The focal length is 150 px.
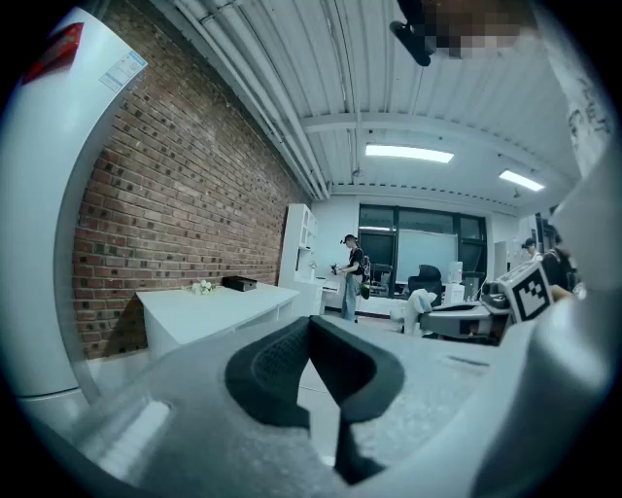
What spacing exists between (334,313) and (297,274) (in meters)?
1.306

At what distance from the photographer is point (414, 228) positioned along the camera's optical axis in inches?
129.42

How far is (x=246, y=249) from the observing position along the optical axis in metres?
1.535

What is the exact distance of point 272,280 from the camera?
2146 millimetres

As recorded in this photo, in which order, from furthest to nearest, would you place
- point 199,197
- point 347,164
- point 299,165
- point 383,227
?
1. point 383,227
2. point 347,164
3. point 299,165
4. point 199,197

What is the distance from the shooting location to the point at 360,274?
7.769 ft

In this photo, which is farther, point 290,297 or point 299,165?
point 299,165

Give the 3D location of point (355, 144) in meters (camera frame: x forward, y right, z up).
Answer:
(2.022, 0.707, 1.636)

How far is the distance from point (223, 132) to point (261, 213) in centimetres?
97.1

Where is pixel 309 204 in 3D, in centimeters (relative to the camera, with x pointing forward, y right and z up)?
(346.9, -3.7, 101.1)

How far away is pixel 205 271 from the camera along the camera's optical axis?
1.048 m

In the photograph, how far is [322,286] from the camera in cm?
227.7

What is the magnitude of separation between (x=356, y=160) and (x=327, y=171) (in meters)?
0.684

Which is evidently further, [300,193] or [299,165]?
[300,193]

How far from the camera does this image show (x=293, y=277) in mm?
2125

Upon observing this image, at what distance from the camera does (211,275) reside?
1.106 meters

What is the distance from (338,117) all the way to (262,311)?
221.4cm

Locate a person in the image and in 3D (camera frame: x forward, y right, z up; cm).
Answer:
(351,277), at (240.4, 68.1, -53.0)
